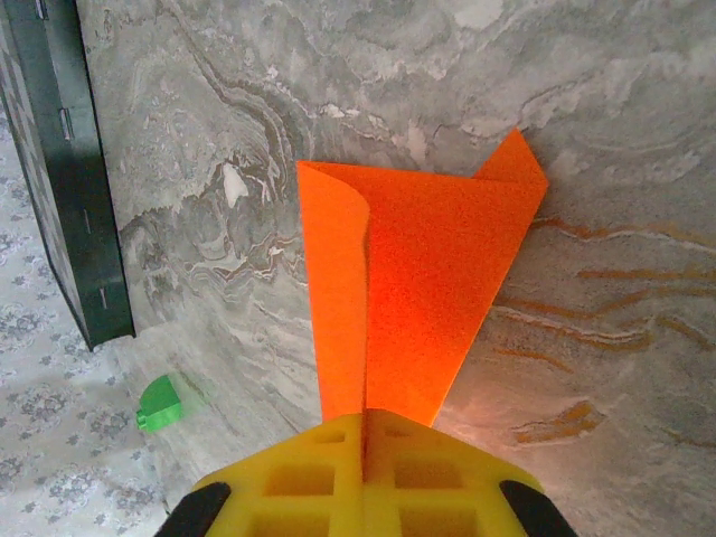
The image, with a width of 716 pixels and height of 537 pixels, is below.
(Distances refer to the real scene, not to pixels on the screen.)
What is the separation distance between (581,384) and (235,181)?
0.147 metres

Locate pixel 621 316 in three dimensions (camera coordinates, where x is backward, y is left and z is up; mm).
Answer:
(-79, -47, -9)

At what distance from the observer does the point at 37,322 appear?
1.915ft

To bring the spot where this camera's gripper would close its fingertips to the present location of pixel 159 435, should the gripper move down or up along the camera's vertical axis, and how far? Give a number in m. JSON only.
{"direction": "down", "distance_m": 0.160}

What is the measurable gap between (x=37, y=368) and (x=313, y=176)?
2.065ft

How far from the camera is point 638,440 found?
0.082 m

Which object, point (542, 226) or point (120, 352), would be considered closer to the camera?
point (542, 226)

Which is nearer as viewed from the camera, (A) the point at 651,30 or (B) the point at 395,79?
(A) the point at 651,30

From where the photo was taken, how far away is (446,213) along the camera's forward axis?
0.097m

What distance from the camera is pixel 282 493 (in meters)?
0.072

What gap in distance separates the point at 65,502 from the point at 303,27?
690mm

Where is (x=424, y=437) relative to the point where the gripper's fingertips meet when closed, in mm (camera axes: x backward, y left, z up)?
(16, -11, 5)

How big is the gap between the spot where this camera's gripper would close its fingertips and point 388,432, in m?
0.014

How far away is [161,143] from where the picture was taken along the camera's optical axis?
0.239 meters

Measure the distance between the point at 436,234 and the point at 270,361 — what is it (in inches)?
5.10

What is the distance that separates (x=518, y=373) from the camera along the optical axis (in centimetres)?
9.9

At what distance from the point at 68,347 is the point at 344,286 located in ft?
2.041

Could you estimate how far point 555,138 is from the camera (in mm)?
79

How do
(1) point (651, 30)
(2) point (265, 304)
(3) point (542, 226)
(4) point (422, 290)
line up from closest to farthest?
1. (1) point (651, 30)
2. (3) point (542, 226)
3. (4) point (422, 290)
4. (2) point (265, 304)

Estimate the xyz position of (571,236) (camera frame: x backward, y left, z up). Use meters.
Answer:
(-0.082, -0.040, 0.006)

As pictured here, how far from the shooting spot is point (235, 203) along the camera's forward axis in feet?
0.615

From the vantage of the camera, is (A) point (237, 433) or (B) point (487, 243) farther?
(A) point (237, 433)

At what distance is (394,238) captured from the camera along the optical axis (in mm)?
109

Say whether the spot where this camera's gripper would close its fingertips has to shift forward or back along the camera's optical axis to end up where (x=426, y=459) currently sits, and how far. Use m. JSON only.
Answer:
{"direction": "back", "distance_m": 0.022}

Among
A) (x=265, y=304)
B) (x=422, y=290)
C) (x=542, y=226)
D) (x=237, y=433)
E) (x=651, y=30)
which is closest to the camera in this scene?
(x=651, y=30)

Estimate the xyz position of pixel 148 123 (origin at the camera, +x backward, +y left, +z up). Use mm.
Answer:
(-248, 121, 83)

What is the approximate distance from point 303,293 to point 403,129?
0.078 m
